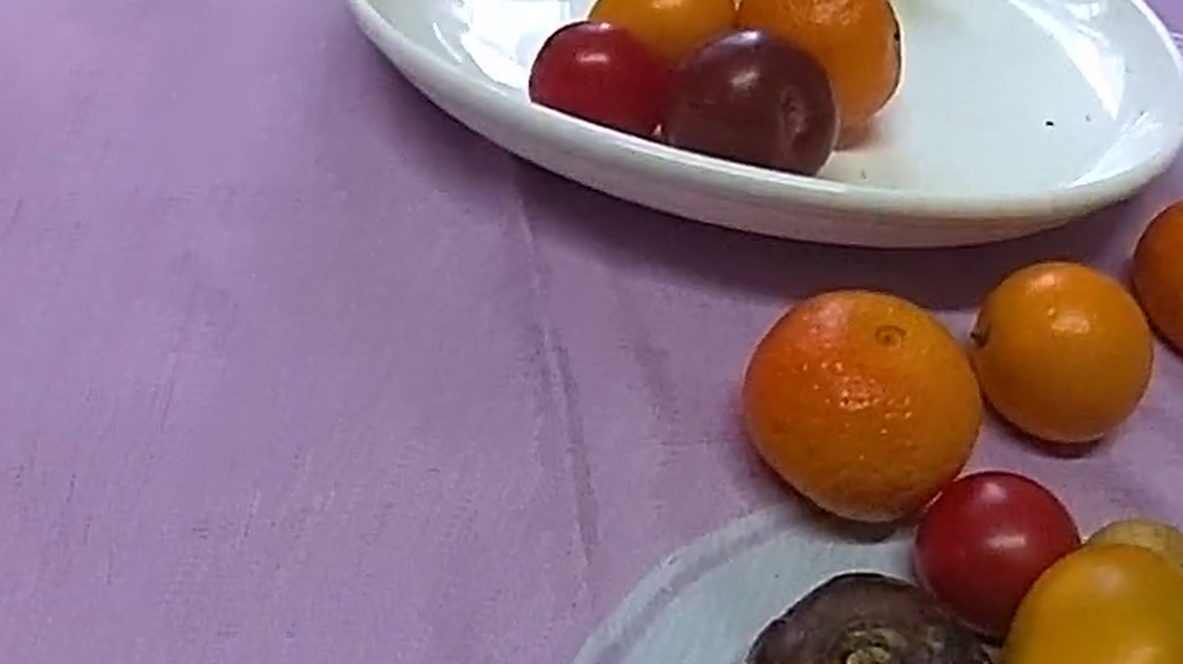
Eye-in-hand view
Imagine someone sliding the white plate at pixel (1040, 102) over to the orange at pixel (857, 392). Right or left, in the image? left
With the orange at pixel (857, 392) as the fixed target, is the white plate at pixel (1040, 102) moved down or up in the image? down
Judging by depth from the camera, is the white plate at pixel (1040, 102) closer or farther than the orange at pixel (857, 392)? farther
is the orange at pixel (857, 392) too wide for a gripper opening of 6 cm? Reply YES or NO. NO
